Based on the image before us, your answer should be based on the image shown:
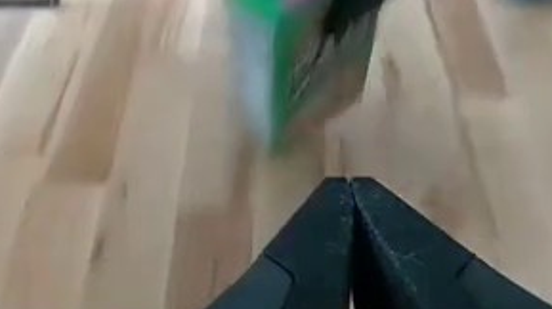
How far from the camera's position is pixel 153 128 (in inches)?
16.10

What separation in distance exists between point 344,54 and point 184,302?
15.6 centimetres

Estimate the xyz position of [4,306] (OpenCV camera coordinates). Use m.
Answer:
(-0.139, 0.078, 0.330)

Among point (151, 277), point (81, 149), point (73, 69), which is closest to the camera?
point (151, 277)

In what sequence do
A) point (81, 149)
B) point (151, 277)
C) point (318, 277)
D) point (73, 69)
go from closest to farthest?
point (318, 277), point (151, 277), point (81, 149), point (73, 69)

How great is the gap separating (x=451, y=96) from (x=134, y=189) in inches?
8.77

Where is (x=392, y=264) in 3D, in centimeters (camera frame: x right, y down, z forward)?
(1.4, 1.3, 7.6)

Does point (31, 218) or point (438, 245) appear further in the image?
point (31, 218)

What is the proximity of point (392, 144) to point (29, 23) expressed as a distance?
0.959 ft

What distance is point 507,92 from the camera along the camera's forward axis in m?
0.430

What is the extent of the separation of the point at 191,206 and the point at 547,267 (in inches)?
8.03

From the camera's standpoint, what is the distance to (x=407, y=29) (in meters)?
0.476

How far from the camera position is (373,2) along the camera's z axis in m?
0.299

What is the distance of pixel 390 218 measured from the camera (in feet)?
0.289

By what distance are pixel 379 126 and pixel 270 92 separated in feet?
0.396

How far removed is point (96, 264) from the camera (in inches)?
13.63

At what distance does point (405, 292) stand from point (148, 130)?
35.2 cm

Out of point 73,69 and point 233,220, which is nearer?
point 233,220

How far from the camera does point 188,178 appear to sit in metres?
0.384

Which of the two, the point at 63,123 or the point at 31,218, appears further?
the point at 63,123

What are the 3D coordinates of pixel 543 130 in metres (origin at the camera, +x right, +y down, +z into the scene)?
(0.179, -0.016, 0.407)

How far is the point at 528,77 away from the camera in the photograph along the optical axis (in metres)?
0.440

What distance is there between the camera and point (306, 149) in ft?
1.306
